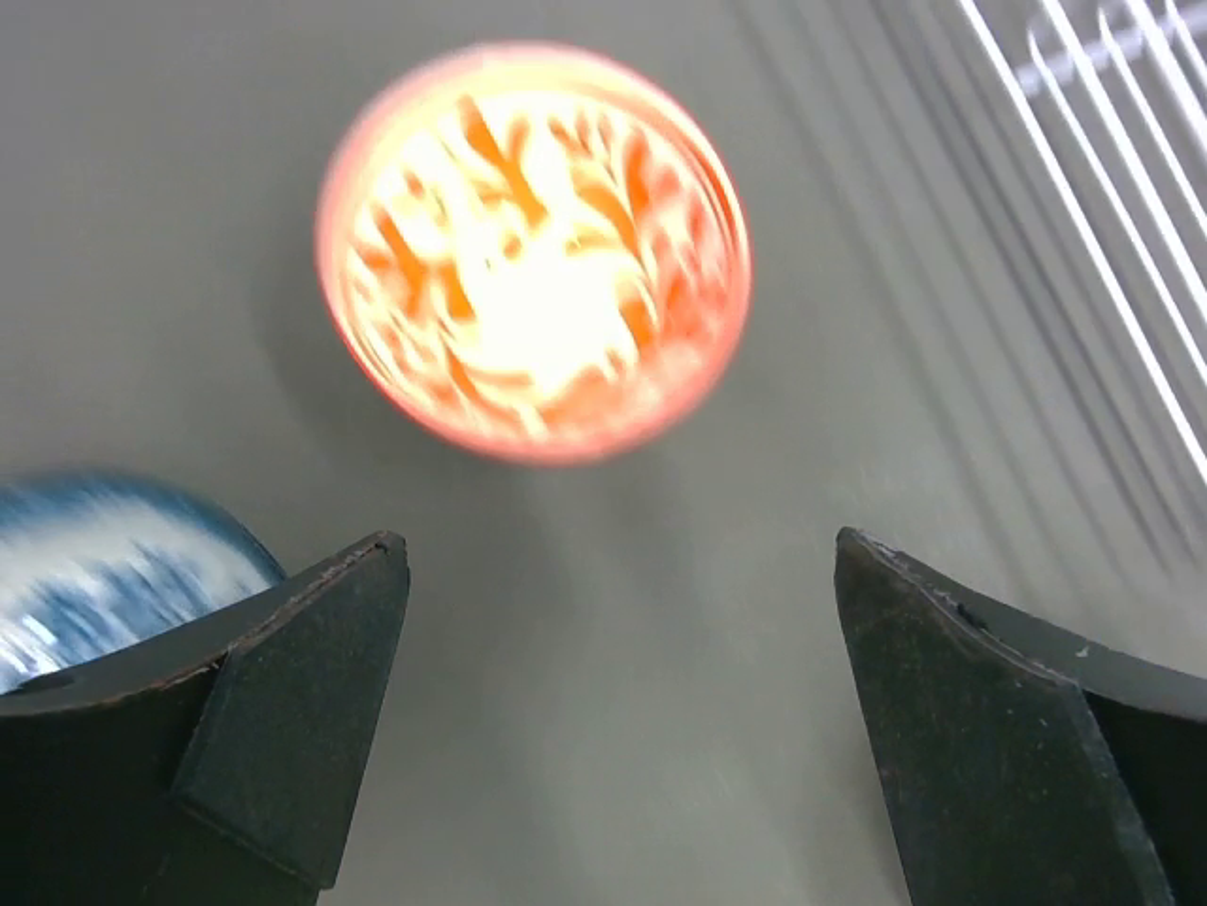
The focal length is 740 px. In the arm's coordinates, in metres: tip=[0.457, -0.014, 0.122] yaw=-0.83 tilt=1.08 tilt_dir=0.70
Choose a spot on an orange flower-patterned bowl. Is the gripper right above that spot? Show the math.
Orange flower-patterned bowl: at (534, 246)
Where the gripper would land: (599, 574)
Offset right in the picture ≈ -0.024 m
Offset up in the picture ≈ 0.104 m
Picture right, in the arm's axes = (cos(yaw), sin(yaw)) = (cos(-0.83), sin(-0.83)) = (0.675, -0.738)
Picture up, in the arm's axes = (-sin(yaw), cos(yaw)) = (0.738, 0.675)
Move = offset right · picture right + offset up · picture up = -0.024 · (0.675, -0.738) + 0.104 · (0.738, 0.675) = (0.061, 0.088) m
Target = tip + move = (0.457, -0.014) + (0.061, 0.088) = (0.518, 0.074) m
Length of the move = √(0.061² + 0.088²) = 0.107 m
Lined up (within 0.02 m)? 0.107 ≥ 0.02, so no
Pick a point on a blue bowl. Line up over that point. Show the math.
Blue bowl: at (110, 557)
Where the gripper would land: (599, 574)
Offset right in the picture ≈ -0.142 m
Offset up in the picture ≈ 0.001 m
Picture right, in the arm's axes = (cos(yaw), sin(yaw)) = (cos(-0.83), sin(-0.83)) = (0.675, -0.738)
Picture up, in the arm's axes = (-sin(yaw), cos(yaw)) = (0.738, 0.675)
Move = offset right · picture right + offset up · picture up = -0.142 · (0.675, -0.738) + 0.001 · (0.738, 0.675) = (-0.095, 0.105) m
Target = tip + move = (0.457, -0.014) + (-0.095, 0.105) = (0.362, 0.091) m
Length of the move = √((-0.095)² + 0.105²) = 0.142 m
Lined up to begin with (within 0.02 m)? 0.142 ≥ 0.02, so no
